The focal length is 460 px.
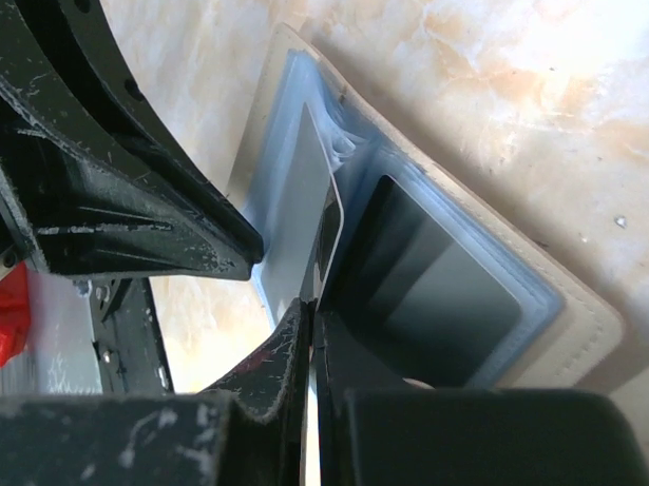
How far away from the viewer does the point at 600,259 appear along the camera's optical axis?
0.100 metres

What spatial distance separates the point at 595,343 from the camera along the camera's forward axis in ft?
0.320

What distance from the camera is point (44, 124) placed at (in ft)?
0.459

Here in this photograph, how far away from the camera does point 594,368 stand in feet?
0.327

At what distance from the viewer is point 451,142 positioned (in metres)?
0.131

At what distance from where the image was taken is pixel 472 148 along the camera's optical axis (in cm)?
12.6

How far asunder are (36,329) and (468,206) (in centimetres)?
67.4

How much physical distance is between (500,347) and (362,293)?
0.050m

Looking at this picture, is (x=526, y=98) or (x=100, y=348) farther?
(x=100, y=348)

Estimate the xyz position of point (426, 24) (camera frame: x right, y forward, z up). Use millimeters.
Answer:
(31, 139, 67)

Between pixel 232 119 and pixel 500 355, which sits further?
pixel 232 119

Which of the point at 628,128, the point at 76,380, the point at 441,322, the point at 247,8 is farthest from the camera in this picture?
the point at 76,380

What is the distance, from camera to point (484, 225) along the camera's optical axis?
0.116 m

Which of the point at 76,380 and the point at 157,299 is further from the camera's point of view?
the point at 76,380

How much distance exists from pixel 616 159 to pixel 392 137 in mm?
60

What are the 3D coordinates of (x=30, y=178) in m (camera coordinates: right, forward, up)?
(-0.103, 0.159, 0.022)

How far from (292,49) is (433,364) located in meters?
0.132

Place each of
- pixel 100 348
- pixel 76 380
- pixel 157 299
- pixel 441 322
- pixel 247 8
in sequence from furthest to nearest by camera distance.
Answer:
pixel 76 380
pixel 100 348
pixel 157 299
pixel 247 8
pixel 441 322

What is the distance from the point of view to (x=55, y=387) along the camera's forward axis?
1.693ft

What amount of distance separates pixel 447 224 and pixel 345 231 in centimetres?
3.8

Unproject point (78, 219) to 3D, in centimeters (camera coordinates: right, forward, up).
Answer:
(-9.2, 17.1, 0.9)

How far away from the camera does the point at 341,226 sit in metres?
0.142

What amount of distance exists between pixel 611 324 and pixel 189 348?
0.729ft
